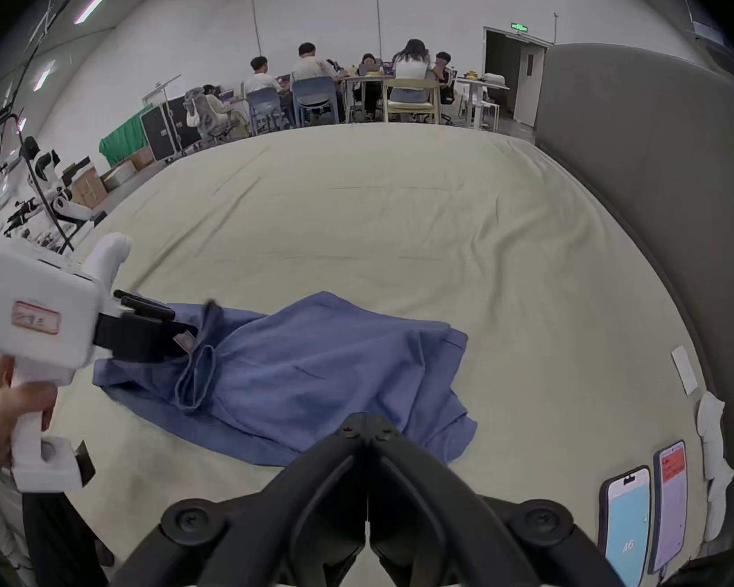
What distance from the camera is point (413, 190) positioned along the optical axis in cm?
47.7

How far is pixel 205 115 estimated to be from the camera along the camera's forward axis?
2526 mm

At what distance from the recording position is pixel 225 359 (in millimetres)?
226

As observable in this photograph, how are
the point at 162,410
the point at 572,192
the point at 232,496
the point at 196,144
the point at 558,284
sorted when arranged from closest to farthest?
1. the point at 232,496
2. the point at 162,410
3. the point at 558,284
4. the point at 572,192
5. the point at 196,144

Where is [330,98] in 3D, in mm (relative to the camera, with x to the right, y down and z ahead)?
(-405, -2214, 2325)

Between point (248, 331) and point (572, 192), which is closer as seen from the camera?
point (248, 331)

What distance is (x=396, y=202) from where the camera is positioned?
0.45 m

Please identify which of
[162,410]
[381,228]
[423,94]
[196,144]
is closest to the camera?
[162,410]

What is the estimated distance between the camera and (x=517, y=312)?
26.6 centimetres

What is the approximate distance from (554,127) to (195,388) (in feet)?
4.18

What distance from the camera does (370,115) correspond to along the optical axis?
3516mm

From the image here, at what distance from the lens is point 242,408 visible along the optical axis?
0.19 meters

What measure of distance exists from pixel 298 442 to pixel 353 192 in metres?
0.45

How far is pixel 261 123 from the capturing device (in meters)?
3.13

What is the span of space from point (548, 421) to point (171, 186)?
1.21 metres

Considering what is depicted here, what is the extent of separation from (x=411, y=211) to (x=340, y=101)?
3.08 meters

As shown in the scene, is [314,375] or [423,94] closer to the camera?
[314,375]

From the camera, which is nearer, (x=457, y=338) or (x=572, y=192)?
(x=457, y=338)

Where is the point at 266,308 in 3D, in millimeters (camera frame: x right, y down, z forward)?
(-120, 17, 290)

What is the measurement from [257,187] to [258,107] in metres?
3.23

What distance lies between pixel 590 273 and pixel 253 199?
0.66 meters

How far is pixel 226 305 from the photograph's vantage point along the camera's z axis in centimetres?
29.8

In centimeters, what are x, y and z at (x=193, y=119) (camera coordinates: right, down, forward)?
(-238.9, -247.5, 247.9)
